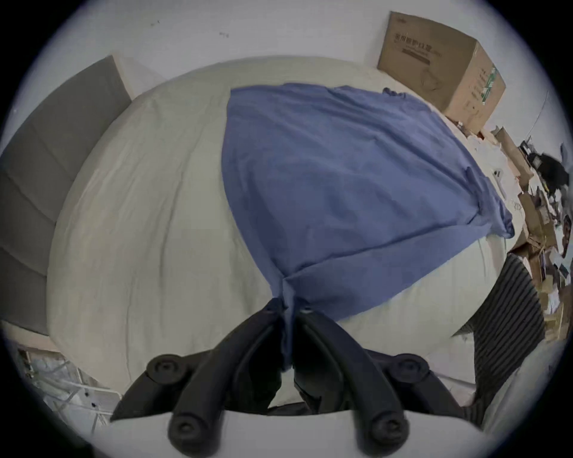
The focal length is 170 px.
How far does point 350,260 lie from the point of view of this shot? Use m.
0.144
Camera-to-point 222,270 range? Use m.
0.145
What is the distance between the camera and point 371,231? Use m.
0.158
